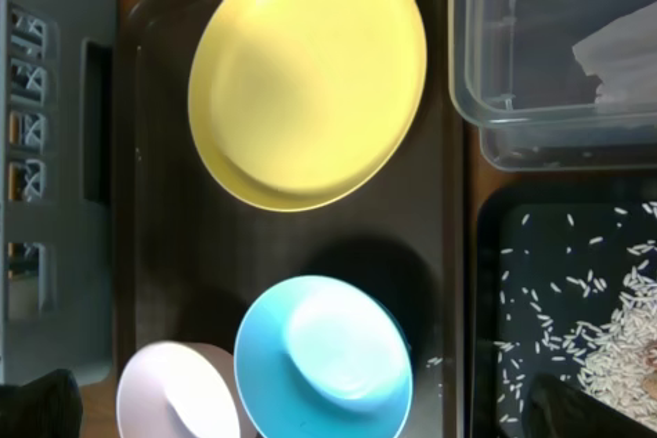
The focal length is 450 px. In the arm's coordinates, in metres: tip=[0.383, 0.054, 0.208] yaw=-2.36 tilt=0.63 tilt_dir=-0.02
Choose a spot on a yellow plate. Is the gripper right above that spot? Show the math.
Yellow plate: pixel (307, 76)
Going straight down, the gripper lands at: (449, 306)
Gap right in the image ~ -0.100 m
Gap up in the image ~ 0.163 m
Image right, in the arm's axes = (cos(yaw), sin(yaw)) = (cos(-2.36), sin(-2.36)) = (-0.710, -0.704)
Image up, in the arm's axes = (-sin(yaw), cos(yaw)) = (0.704, -0.710)
Move = gap right * image right + gap up * image up = -0.100 * (-0.710, -0.704) + 0.163 * (0.704, -0.710) = (0.186, -0.045) m
New position = tip + move = (0.383, 0.054) + (0.186, -0.045) = (0.569, 0.009) m
Distance to move = sqrt(0.186**2 + (-0.045)**2) = 0.191 m
Lined up (within 0.02 m)? 0.191 >= 0.02, so no
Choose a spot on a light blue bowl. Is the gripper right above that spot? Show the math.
Light blue bowl: pixel (322, 364)
Going straight down, the gripper lands at: (449, 306)
Gap right in the image ~ -0.088 m
Gap up in the image ~ -0.047 m
Image right, in the arm's axes = (cos(yaw), sin(yaw)) = (cos(-2.36), sin(-2.36)) = (-0.710, -0.704)
Image up, in the arm's axes = (-sin(yaw), cos(yaw)) = (0.704, -0.710)
Move = gap right * image right + gap up * image up = -0.088 * (-0.710, -0.704) + (-0.047) * (0.704, -0.710) = (0.029, 0.095) m
New position = tip + move = (0.383, 0.054) + (0.029, 0.095) = (0.412, 0.149) m
Distance to move = sqrt(0.029**2 + 0.095**2) = 0.099 m
Lined up (within 0.02 m)? 0.099 >= 0.02, so no
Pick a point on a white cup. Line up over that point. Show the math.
White cup: pixel (187, 434)
Going straight down, the gripper lands at: (449, 306)
Gap right in the image ~ -0.212 m
Gap up in the image ~ -0.122 m
Image right, in the arm's axes = (cos(yaw), sin(yaw)) = (cos(-2.36), sin(-2.36)) = (-0.710, -0.704)
Image up, in the arm's axes = (-sin(yaw), cos(yaw)) = (0.704, -0.710)
Move = gap right * image right + gap up * image up = -0.212 * (-0.710, -0.704) + (-0.122) * (0.704, -0.710) = (0.065, 0.236) m
New position = tip + move = (0.383, 0.054) + (0.065, 0.236) = (0.448, 0.290) m
Distance to move = sqrt(0.065**2 + 0.236**2) = 0.245 m
Already lined up (within 0.02 m)? 0.245 >= 0.02, so no
